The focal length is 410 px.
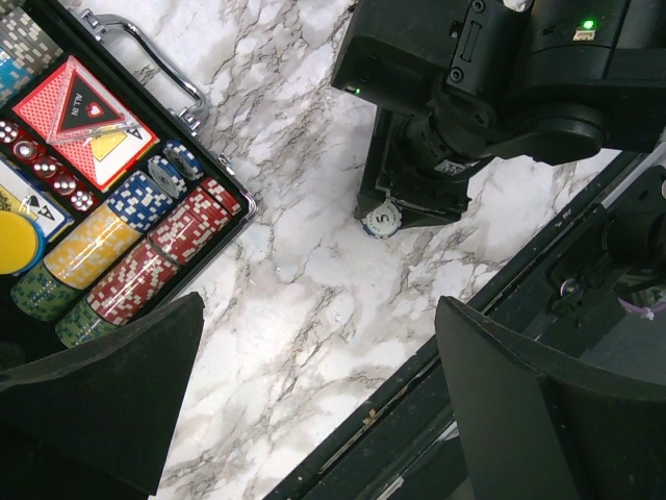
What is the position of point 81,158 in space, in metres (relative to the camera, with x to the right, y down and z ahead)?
(-0.211, -0.080, 0.335)

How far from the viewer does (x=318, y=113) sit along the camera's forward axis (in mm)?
402

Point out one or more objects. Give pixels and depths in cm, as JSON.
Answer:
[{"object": "red triangle", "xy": [78, 99], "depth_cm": 32.5}]

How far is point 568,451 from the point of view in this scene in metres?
0.064

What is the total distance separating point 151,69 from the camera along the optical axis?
0.366 meters

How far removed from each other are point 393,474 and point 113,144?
0.429 meters

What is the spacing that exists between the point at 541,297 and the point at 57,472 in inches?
19.25

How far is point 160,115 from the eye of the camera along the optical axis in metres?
0.340

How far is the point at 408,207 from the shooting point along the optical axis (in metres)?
0.338

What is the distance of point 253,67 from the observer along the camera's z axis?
0.386 metres

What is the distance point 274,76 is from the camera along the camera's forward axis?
1.283 feet

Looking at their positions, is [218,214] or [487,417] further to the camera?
[218,214]

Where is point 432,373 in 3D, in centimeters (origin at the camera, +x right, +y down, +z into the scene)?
(10.6, 13.0, 44.7)

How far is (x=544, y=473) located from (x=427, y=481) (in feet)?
1.438

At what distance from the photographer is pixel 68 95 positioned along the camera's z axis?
0.324 metres

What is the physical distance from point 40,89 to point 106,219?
0.118 metres

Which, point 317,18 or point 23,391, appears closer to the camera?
point 23,391

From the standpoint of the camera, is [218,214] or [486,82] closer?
[486,82]
